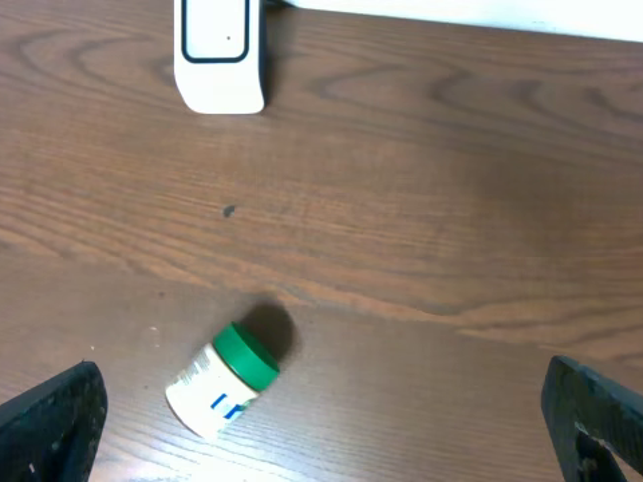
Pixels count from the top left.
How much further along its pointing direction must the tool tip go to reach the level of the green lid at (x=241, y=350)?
That'd be 23.1 centimetres.
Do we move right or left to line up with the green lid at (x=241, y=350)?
My answer: left.
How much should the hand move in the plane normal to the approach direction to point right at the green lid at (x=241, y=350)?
The gripper should go 6.6 centimetres left and 17.3 centimetres down.
